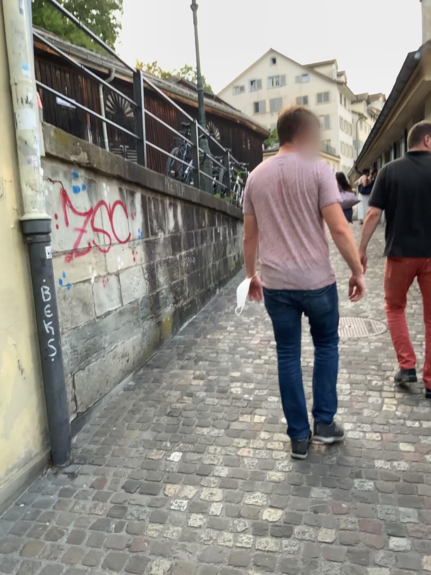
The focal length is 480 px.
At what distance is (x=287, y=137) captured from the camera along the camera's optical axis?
2514 mm

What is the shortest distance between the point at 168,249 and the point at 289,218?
2596mm

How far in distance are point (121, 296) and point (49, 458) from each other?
4.54ft

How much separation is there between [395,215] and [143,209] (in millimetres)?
2183

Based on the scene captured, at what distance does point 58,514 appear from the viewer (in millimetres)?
2287

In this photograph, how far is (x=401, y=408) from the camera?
3096 millimetres

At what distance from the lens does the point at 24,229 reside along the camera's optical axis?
98.3 inches

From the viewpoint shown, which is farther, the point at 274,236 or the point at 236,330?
the point at 236,330

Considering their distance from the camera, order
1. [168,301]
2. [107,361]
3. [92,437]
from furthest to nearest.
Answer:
[168,301] → [107,361] → [92,437]

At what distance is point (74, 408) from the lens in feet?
9.93

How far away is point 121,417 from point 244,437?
0.87 metres

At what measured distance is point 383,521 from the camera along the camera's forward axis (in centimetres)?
214

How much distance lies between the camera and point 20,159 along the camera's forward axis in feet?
8.17

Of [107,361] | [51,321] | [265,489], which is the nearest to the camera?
[265,489]

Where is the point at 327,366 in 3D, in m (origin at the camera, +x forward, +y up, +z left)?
(2.61, -0.43, -0.60)

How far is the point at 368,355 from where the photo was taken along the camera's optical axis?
408 centimetres

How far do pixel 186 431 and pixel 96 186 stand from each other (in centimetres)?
179

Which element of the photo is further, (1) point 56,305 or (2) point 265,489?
(1) point 56,305

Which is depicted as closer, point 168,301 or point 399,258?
point 399,258

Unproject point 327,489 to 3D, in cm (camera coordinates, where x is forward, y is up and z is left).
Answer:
(236, -100, -55)

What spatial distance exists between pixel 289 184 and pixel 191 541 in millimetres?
1713

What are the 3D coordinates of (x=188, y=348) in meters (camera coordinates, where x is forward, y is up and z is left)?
(4.51, -0.58, 0.26)

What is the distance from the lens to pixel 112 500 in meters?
2.36
